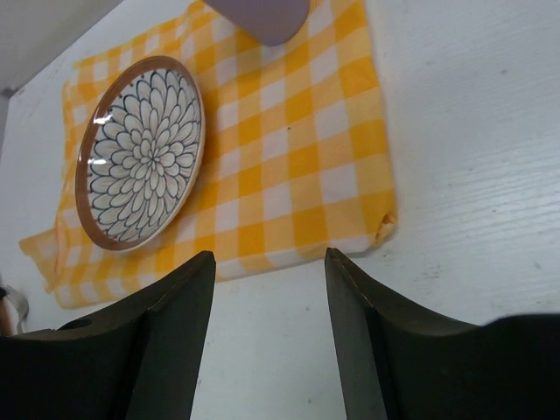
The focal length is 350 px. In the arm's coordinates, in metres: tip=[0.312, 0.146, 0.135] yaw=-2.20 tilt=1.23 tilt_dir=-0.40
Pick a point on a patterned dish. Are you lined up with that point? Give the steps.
Patterned dish: pixel (143, 143)
Where the gripper would land if it went straight down: (363, 277)
Offset right in the image ≈ -0.235 m
Offset up in the image ≈ 0.163 m
Image right, in the arm's axes = (cos(yaw), sin(yaw)) = (cos(-2.20), sin(-2.20)) = (-0.589, -0.808)
Image up, in the arm's axes = (-sin(yaw), cos(yaw)) = (0.808, -0.589)
Move = offset right * image right + offset up * image up = -0.235 * (-0.589, -0.808) + 0.163 * (0.808, -0.589) = (0.270, 0.094) m
Goal = tip + move = (0.312, 0.146) + (0.270, 0.094) = (0.582, 0.240) m
Distance to move = sqrt(0.270^2 + 0.094^2) = 0.286 m
Lined up (within 0.02 m)? 0.286 >= 0.02, so no
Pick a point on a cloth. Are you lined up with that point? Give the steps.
Cloth: pixel (294, 183)
Where the gripper would land if it went straight down: (363, 277)
Offset right in the image ≈ -0.038 m
Offset up in the image ≈ 0.071 m
Image right, in the arm's axes = (cos(yaw), sin(yaw)) = (cos(-2.20), sin(-2.20)) = (-0.589, -0.808)
Image up, in the arm's axes = (-sin(yaw), cos(yaw)) = (0.808, -0.589)
Move = offset right * image right + offset up * image up = -0.038 * (-0.589, -0.808) + 0.071 * (0.808, -0.589) = (0.080, -0.011) m
Goal = tip + move = (0.312, 0.146) + (0.080, -0.011) = (0.392, 0.135) m
Distance to move = sqrt(0.080^2 + (-0.011)^2) = 0.081 m
Lined up (within 0.02 m)? 0.081 >= 0.02, so no
